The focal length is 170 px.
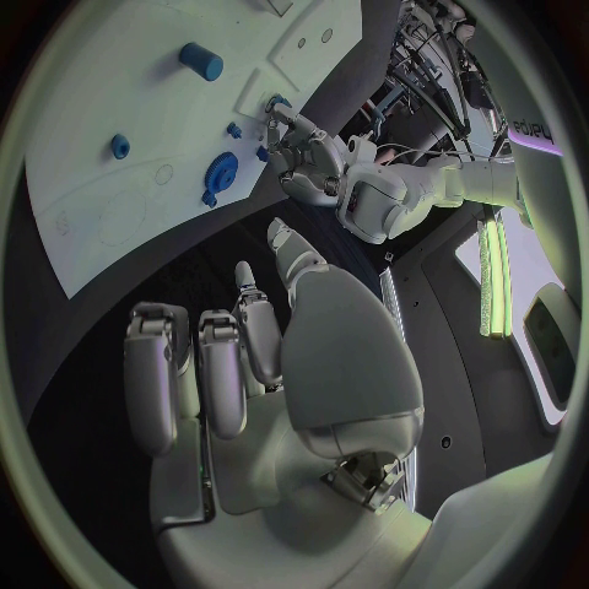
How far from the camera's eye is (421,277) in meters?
1.817

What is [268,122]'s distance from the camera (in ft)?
0.681

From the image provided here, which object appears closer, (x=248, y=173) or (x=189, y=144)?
(x=189, y=144)

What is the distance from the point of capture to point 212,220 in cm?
33.1

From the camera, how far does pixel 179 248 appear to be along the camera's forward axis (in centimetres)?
28.2

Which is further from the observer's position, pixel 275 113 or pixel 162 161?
pixel 275 113

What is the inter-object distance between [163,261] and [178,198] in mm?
126

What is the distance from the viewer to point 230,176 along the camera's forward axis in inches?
8.88

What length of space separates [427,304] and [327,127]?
6.302 ft

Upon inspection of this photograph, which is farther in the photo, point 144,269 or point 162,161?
point 144,269

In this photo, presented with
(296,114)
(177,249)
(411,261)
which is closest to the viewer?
(296,114)

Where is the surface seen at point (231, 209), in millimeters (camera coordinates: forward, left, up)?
(366, 142, 165)

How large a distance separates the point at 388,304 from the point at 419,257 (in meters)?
0.850

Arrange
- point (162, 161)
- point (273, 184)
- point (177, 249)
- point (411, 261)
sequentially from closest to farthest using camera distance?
point (162, 161)
point (177, 249)
point (273, 184)
point (411, 261)

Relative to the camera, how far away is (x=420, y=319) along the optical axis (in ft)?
4.972

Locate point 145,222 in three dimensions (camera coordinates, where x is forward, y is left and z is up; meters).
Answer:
(0.156, 0.186, 0.074)

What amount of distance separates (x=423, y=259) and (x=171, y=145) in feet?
9.212

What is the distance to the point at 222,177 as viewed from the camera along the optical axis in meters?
0.213

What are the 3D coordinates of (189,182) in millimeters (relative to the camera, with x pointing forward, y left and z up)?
(184, 139, 125)

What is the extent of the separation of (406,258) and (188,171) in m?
2.993

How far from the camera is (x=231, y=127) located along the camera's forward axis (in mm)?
166

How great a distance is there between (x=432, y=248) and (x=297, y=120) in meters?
2.775

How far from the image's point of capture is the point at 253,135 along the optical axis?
8.65 inches
